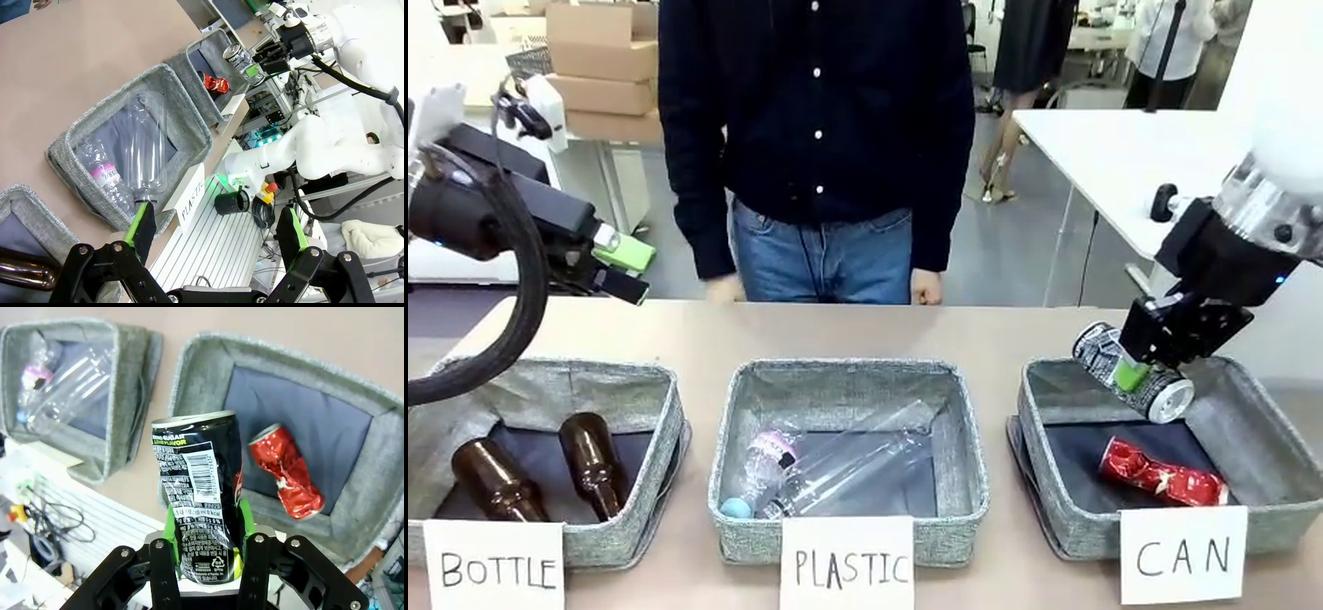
the spot at pixel (63, 430) compared to the black can at (199, 497), nearer	The black can at (199, 497).
sensor-to-spot at pixel (384, 344) distance	22.0 centimetres.
distance between the spot at pixel (292, 460) and the black can at (199, 497)	17.7 centimetres.
greater camera distance (the spot at pixel (157, 511), the spot at pixel (195, 426))	The spot at pixel (157, 511).
true distance the spot at pixel (157, 511) to the spot at pixel (311, 530)	25.5 centimetres.
range the spot at pixel (63, 430) to the spot at pixel (384, 344)	56.3 centimetres.
